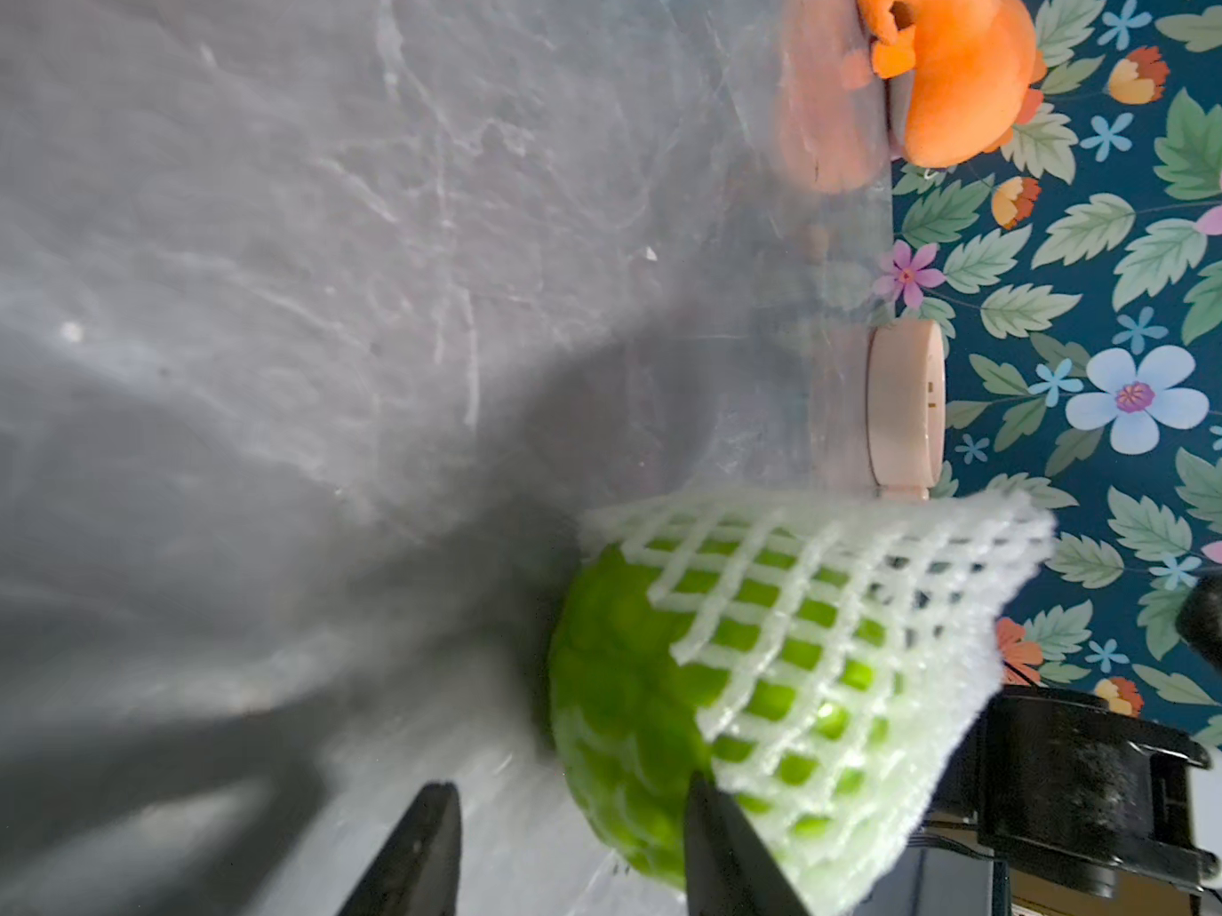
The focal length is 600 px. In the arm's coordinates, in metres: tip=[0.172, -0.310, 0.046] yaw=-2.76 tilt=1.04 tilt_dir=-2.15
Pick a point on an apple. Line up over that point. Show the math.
Apple: at (617, 678)
Where the gripper would land: (429, 757)
Offset right in the image ≈ 0.016 m
Offset up in the image ≈ 0.016 m
Image right, in the arm's axes = (cos(yaw), sin(yaw)) = (cos(-2.76), sin(-2.76)) = (-0.928, -0.372)
Image up, in the arm's axes = (-sin(yaw), cos(yaw)) = (0.372, -0.928)
Move = offset right × image right + offset up × image up = 0.016 × (-0.928, -0.372) + 0.016 × (0.372, -0.928) = (-0.009, -0.021) m
New position = tip + move = (0.172, -0.310) + (-0.009, -0.021) = (0.163, -0.331) m
Length of the move = √((-0.009)² + (-0.021)²) = 0.023 m
Lined up before moving (within 0.02 m)? 0.023 ≥ 0.02, so no
